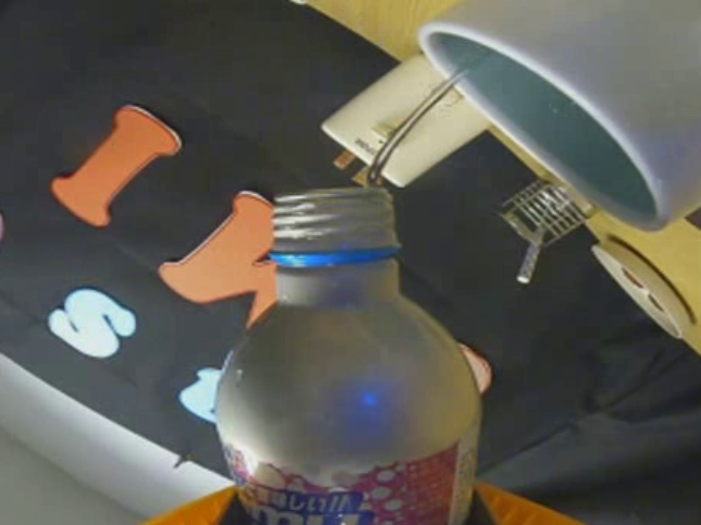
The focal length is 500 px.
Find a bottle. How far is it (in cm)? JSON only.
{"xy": [348, 399], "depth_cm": 9.9}
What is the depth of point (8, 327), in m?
1.017
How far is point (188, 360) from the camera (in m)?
1.085
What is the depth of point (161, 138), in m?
0.796
